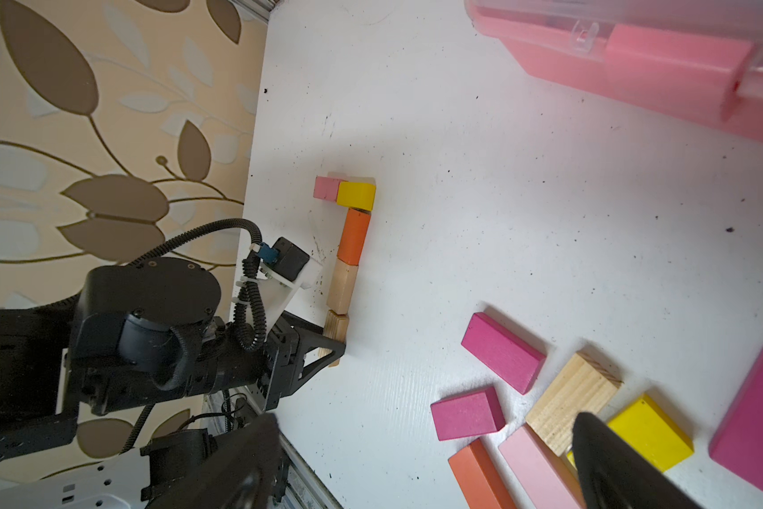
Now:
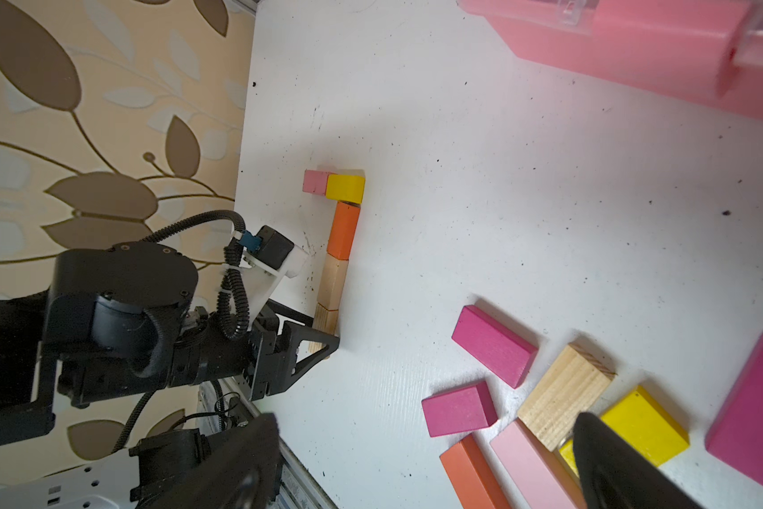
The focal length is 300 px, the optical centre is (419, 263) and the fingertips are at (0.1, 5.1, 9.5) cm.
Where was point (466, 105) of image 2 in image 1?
[477, 119]
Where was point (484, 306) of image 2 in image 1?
[493, 313]
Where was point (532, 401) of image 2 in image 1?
[540, 407]
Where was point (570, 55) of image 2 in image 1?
[582, 78]
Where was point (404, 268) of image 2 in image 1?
[413, 275]
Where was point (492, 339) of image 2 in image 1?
[501, 346]
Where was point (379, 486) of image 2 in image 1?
[386, 488]
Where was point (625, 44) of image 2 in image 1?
[636, 73]
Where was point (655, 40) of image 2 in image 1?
[664, 71]
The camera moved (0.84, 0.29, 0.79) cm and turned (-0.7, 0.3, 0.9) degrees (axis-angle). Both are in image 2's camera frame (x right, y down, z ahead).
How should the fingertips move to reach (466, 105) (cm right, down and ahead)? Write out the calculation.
Match in image 1: (477, 119)
Lens distortion: small
With the camera's turn undone = (477, 119) rotated by (0.7, -0.3, -0.9) degrees = (473, 114)
Disparity in y = 114 − 105 = 9 px, too small to triangulate
Depth ≈ 26.1 cm
Right of the camera ≈ 4.1 cm
Down from the camera ≈ -12.8 cm
From the fingertips = (right, down, depth) − fingertips = (4.1, -12.8, 26.1) − (0.1, 5.1, 9.5) = (4.0, -17.9, 16.6) cm
Between the fingers? no
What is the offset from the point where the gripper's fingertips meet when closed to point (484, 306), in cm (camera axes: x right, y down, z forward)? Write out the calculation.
Match in image 1: (493, 313)
Lens distortion: small
With the camera's turn undone = (493, 313) rotated by (0.7, -0.3, -0.9) degrees = (492, 308)
Disparity in x = 492 − 484 = 8 px, too small to triangulate
Depth ≈ 23.8 cm
Right of the camera ≈ 5.2 cm
Down from the camera ≈ 3.2 cm
From the fingertips = (right, down, depth) − fingertips = (5.2, 3.2, 23.8) − (0.1, 5.1, 9.5) = (5.1, -1.9, 14.3) cm
Between the fingers? no
